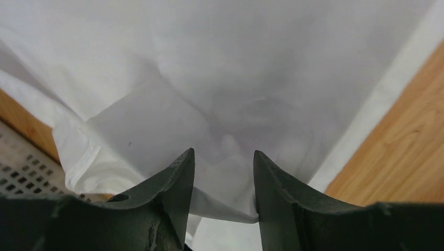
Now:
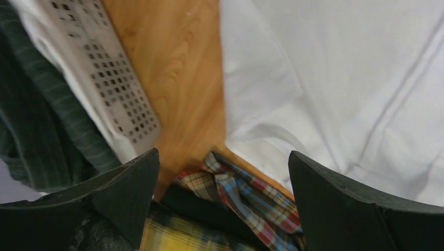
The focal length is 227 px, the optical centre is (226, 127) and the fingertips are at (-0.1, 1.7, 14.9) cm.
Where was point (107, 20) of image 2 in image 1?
[2, 125]
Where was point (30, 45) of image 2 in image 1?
out of view
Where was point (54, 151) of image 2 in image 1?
out of view
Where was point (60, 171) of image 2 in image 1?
out of view
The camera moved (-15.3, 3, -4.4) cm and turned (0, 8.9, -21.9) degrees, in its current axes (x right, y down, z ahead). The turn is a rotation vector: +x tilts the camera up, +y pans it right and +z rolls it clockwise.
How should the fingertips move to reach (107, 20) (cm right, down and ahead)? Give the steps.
In image 1: (2, 125)
Lens distortion: small
Corrected for the turn = (2, 125) rotated by (0, -8.9, 21.9) degrees = (-58, 18)
Parallax in x = -58 - 107 = -165 px
Pixels from centre = -58 - 226 = -284 px
Depth = (focal length × move right - pixels from centre × move ahead) / parallax = (227 × (-15.3) - (-284) × (-4.4)) / (-165) = (-3473.1 - 1249.6) / (-165) = -4722.7 / (-165) = 28.6 cm
Right of the camera ≈ -15.2 cm
Down from the camera ≈ -13.8 cm
Offset = (right, down, depth) - fingertips = (-15.2, -13.8, 28.6) - (-0.1, 1.7, 14.9) = (-15.1, -15.5, 13.7) cm
Between the fingers? no
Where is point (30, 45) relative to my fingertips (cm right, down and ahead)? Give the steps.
In image 1: out of view, so can't triangulate
Estimated depth ≈ 18.2 cm
Right of the camera ≈ -16.0 cm
Down from the camera ≈ -6.7 cm
Offset = (right, down, depth) - fingertips = (-16.0, -6.7, 18.2) - (-0.1, 1.7, 14.9) = (-15.9, -8.4, 3.3) cm
Between the fingers? no
